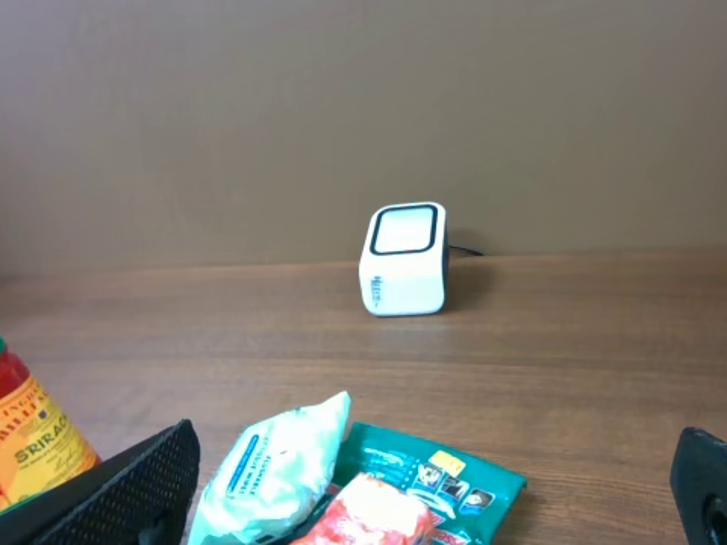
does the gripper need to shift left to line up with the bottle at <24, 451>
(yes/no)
yes

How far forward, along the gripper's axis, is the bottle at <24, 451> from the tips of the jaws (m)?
0.129 meters

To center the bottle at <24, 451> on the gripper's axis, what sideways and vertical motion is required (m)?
left: 0.228 meters / down: 0.132 meters

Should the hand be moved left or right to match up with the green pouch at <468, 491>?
right

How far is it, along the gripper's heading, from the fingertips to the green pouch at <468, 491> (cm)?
13.8 centimeters

